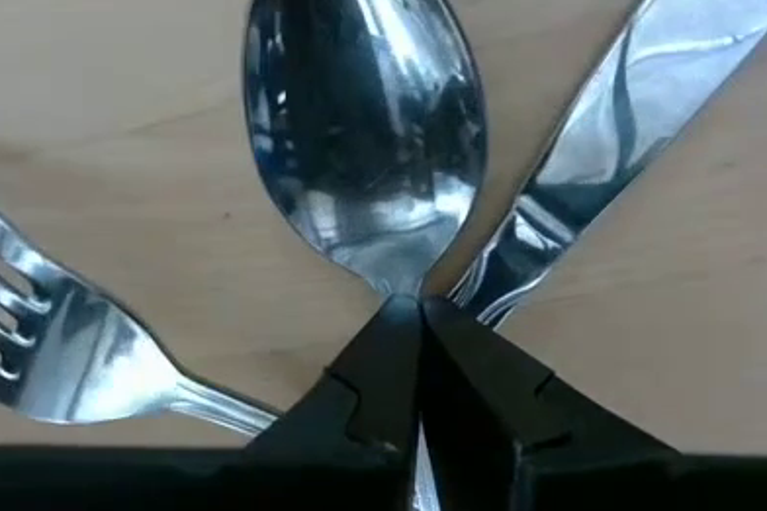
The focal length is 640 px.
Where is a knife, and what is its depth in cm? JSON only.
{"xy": [685, 51], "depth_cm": 10.2}
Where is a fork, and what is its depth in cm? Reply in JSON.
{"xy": [0, 316], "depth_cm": 12.5}
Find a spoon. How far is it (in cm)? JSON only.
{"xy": [362, 102], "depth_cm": 10.3}
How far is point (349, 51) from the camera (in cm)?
10.1
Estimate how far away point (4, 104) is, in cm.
12.0
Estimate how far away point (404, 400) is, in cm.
6.9
